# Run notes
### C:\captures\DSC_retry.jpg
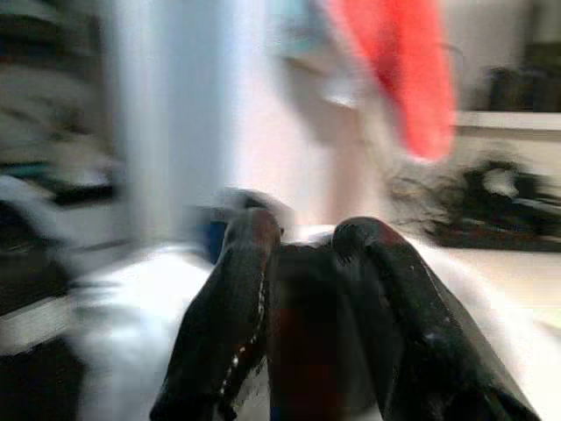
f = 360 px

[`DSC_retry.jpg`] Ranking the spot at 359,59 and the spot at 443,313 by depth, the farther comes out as the spot at 359,59.
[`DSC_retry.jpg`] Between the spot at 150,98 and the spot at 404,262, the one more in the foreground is the spot at 404,262.
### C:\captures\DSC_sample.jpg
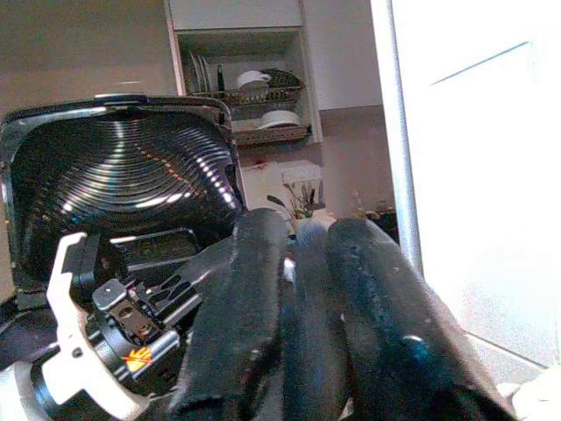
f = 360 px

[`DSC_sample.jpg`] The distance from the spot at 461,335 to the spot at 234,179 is 68.9 cm.
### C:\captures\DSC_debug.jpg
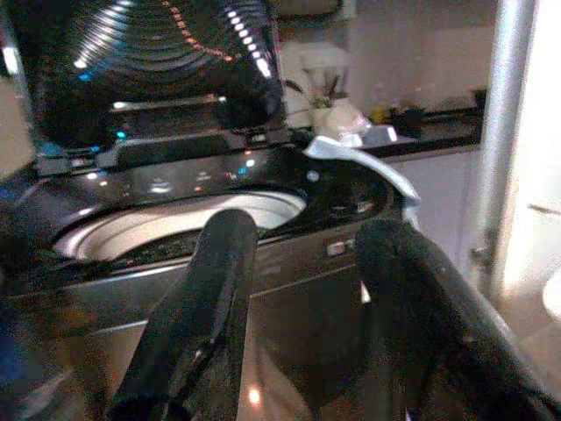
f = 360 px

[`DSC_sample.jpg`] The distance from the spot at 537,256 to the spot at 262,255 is 30.9 cm.
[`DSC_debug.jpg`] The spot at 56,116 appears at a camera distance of 58.0 cm.
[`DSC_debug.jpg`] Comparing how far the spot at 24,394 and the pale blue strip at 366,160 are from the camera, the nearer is the spot at 24,394.
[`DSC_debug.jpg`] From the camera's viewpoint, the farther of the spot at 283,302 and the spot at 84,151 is the spot at 84,151.
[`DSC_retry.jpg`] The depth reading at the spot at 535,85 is 82.3 cm.
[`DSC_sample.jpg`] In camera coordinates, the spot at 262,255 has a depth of 7.6 cm.
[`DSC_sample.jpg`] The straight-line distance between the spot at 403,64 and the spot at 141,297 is 37.4 cm.
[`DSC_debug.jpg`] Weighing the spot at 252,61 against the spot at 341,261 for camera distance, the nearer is the spot at 341,261.
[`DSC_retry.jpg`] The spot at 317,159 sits 43.4 cm from the camera.
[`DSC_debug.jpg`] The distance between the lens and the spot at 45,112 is 57.2 cm.
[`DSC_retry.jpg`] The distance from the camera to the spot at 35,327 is 41.1 cm.
